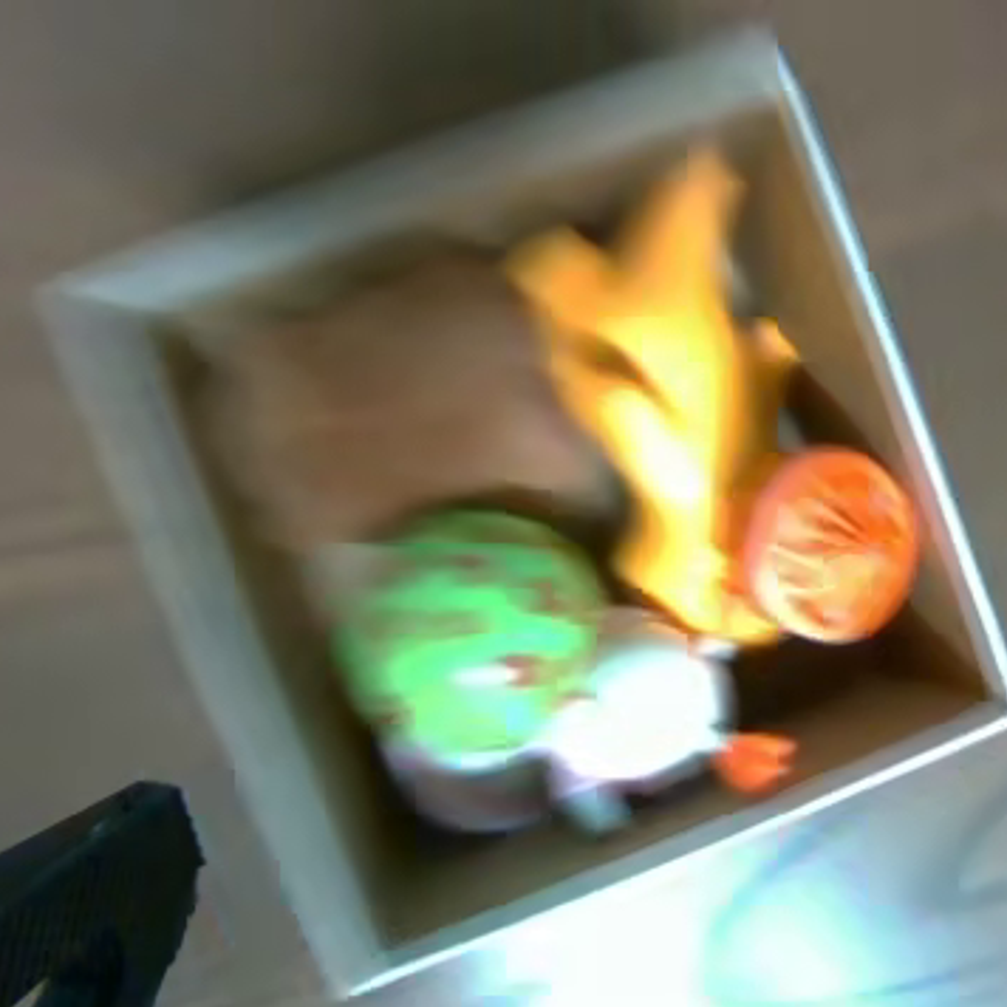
[request] Jaw opening for the green ball at 468,637, in centimetres? Use a full sentence.
[reply] The real width of the green ball at 468,637 is roughly 5.6 centimetres.
[request] hey which is further back, the yellow toy at 668,383 or the green ball at 468,637
Use a full sentence.
[reply] When the yellow toy at 668,383 and the green ball at 468,637 are compared by camera distance, the farther is the yellow toy.
